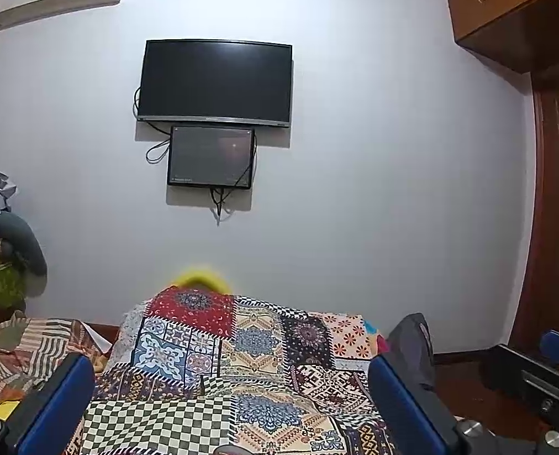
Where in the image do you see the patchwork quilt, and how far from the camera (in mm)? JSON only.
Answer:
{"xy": [269, 402], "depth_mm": 544}

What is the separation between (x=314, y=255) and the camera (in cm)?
172.5

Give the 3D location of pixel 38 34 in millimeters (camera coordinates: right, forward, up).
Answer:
(-1334, 1378, 1196)

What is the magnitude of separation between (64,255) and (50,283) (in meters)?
0.20

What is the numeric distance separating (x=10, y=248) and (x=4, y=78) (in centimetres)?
105.3

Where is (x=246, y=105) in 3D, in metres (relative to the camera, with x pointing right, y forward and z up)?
(-0.144, 1.530, 0.576)

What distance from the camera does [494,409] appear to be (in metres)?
1.43

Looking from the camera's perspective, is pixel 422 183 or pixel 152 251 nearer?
pixel 152 251

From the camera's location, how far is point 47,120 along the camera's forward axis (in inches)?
56.94

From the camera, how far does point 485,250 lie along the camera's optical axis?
6.165 ft

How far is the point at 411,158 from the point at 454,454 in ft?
6.11

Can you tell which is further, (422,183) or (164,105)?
(422,183)

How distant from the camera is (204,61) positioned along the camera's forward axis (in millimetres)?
1481

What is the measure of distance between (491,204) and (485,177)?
0.17 metres

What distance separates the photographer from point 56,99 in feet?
4.74

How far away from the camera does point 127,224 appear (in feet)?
5.17

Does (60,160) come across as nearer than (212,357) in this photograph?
No

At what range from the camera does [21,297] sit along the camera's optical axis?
4.733 feet
